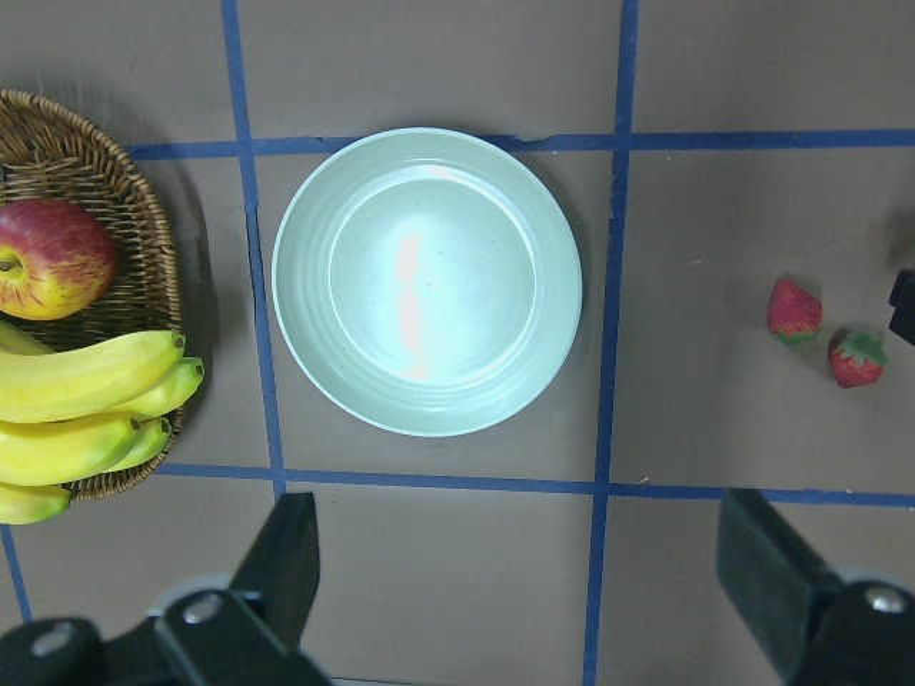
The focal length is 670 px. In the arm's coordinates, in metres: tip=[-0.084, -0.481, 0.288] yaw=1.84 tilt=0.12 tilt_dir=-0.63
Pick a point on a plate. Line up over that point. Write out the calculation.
Plate: at (426, 270)
Where the gripper would land: (537, 279)
Gap right in the picture ≈ -0.071 m
Gap up in the picture ≈ 0.005 m
Picture right, in the arm's axes = (cos(yaw), sin(yaw)) = (cos(1.84), sin(1.84)) = (-0.266, 0.964)
Picture up, in the arm's axes = (-sin(yaw), cos(yaw)) = (-0.964, -0.266)
Move = gap right * picture right + gap up * picture up = -0.071 * (-0.266, 0.964) + 0.005 * (-0.964, -0.266) = (0.014, -0.070) m
Goal = tip + move = (-0.084, -0.481) + (0.014, -0.070) = (-0.070, -0.551) m
Distance to move = sqrt(0.014^2 + (-0.070)^2) = 0.071 m
Lined up before moving (within 0.02 m)? 0.071 >= 0.02, so no
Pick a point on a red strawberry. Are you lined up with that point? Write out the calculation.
Red strawberry: at (795, 313)
Where the gripper would land: (537, 279)
Gap right in the picture ≈ 0.154 m
Gap up in the picture ≈ -0.019 m
Picture right, in the arm's axes = (cos(yaw), sin(yaw)) = (cos(1.84), sin(1.84)) = (-0.266, 0.964)
Picture up, in the arm's axes = (-sin(yaw), cos(yaw)) = (-0.964, -0.266)
Move = gap right * picture right + gap up * picture up = 0.154 * (-0.266, 0.964) + (-0.019) * (-0.964, -0.266) = (-0.023, 0.154) m
Goal = tip + move = (-0.084, -0.481) + (-0.023, 0.154) = (-0.107, -0.327) m
Distance to move = sqrt((-0.023)^2 + 0.154^2) = 0.156 m
Lined up (within 0.02 m)? 0.156 >= 0.02, so no
